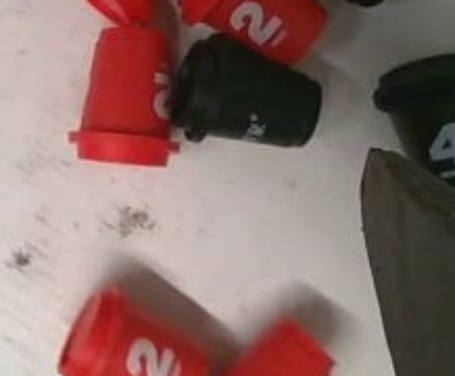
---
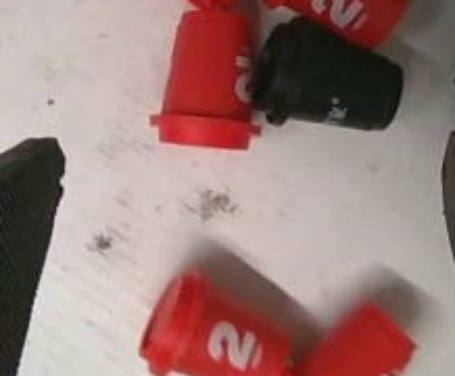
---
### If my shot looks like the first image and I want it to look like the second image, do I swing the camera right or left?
Left.

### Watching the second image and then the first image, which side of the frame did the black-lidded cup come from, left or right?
Right.

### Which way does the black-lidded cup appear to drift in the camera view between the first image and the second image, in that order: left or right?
Right.

